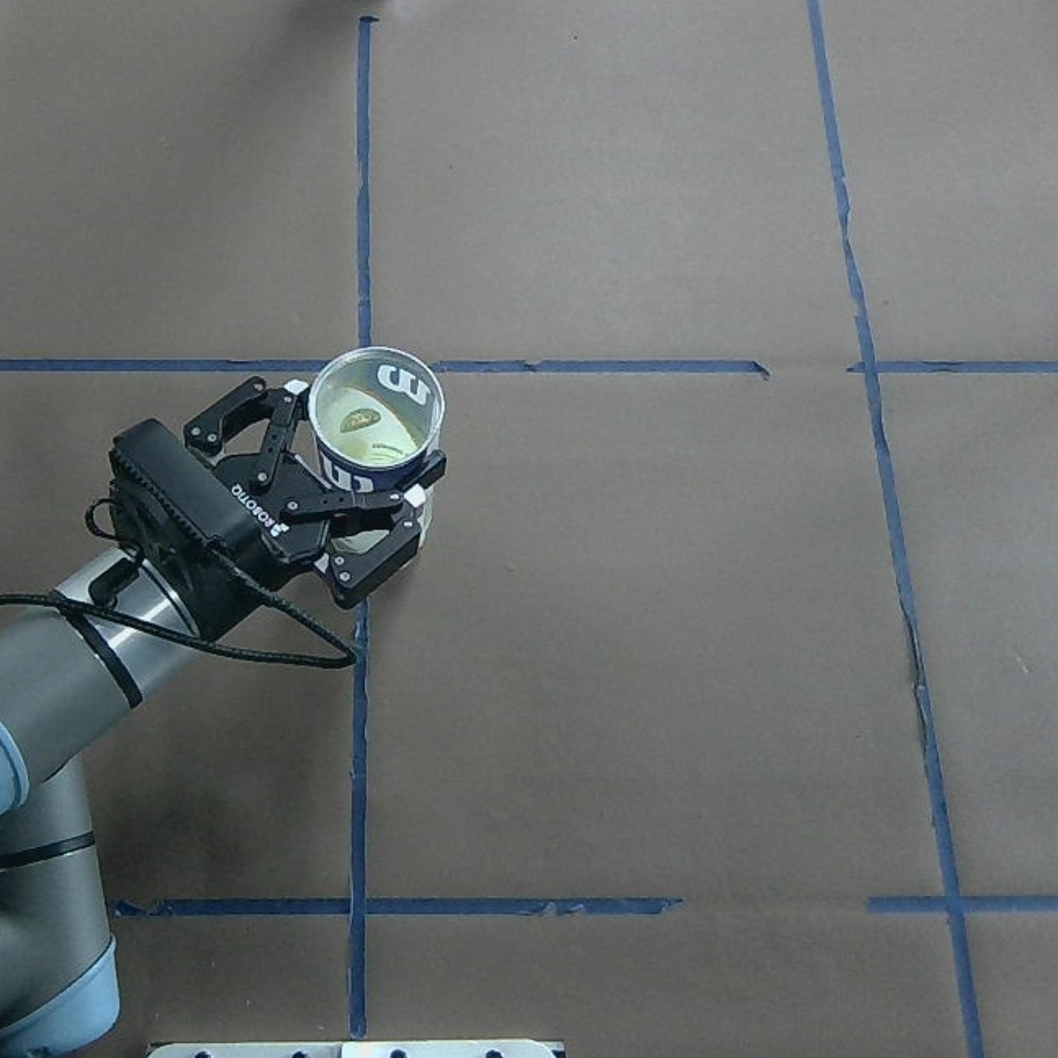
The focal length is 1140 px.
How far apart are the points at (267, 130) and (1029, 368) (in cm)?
64.9
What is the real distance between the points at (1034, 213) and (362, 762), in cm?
71.2
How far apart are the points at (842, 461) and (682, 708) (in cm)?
23.2
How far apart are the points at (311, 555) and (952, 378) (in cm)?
56.9
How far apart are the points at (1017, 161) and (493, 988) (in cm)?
80.0
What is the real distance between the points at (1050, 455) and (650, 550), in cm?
32.1
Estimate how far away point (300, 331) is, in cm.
90.6
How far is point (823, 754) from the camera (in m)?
0.793
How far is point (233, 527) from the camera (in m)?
0.536
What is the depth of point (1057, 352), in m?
0.902
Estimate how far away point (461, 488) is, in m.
0.861
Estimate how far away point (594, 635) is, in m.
0.822
